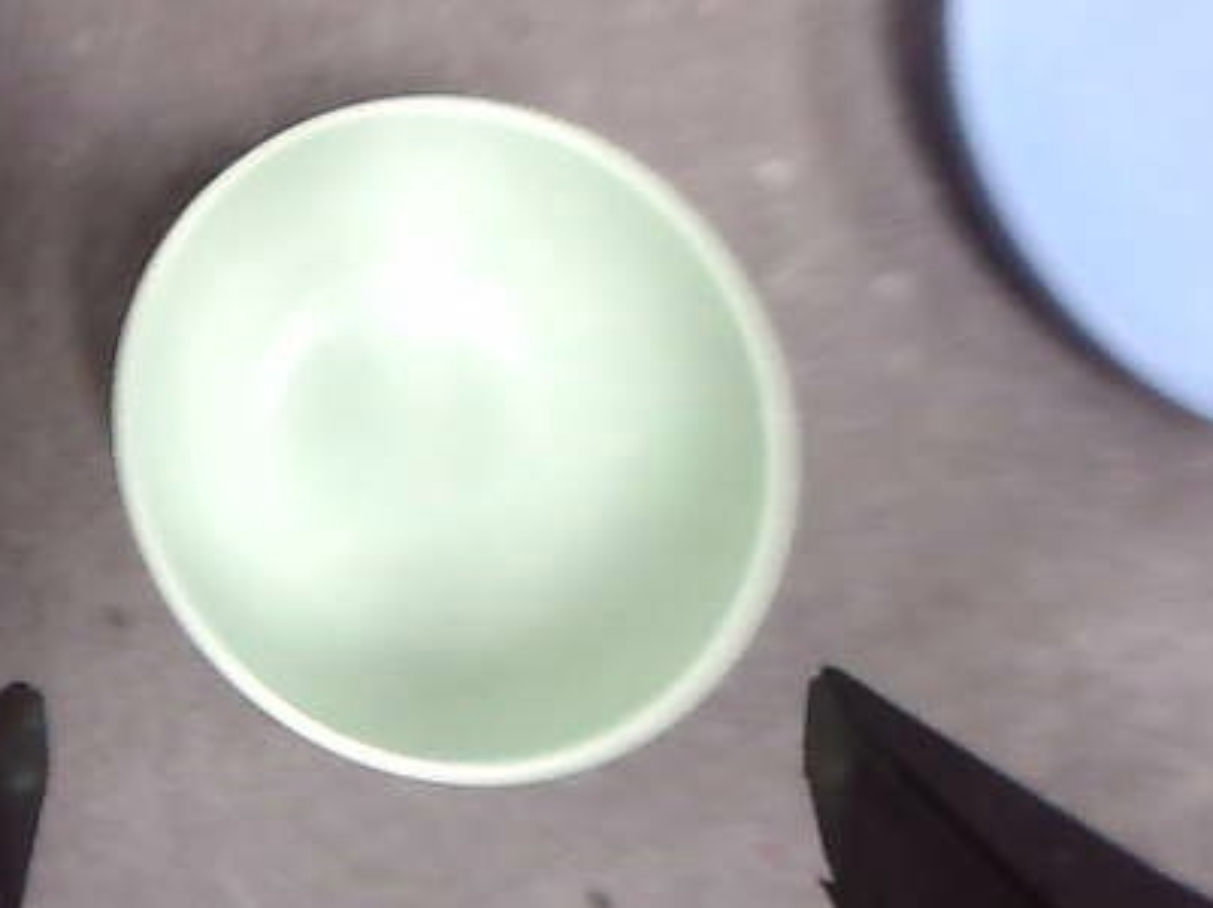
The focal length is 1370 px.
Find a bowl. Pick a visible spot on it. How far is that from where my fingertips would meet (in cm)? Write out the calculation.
Where the fingertips would meet: pixel (442, 716), depth ≈ 12.3 cm
Bowl: pixel (455, 428), depth ≈ 32.2 cm
Forward = object depth − fingertip depth = 32.2 − 12.3 = 19.9 cm
Right of the fingertips ≈ 0.5 cm
Down from the fingertips ≈ -2.0 cm
Total distance = √(forward² + right² + down²) = √(19.9² + 0.5² + (-2.0)²) = 20.0 cm
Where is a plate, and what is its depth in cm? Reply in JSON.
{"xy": [1199, 86], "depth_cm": 40.3}
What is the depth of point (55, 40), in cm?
32.4
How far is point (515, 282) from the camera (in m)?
0.322
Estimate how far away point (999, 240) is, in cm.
37.8
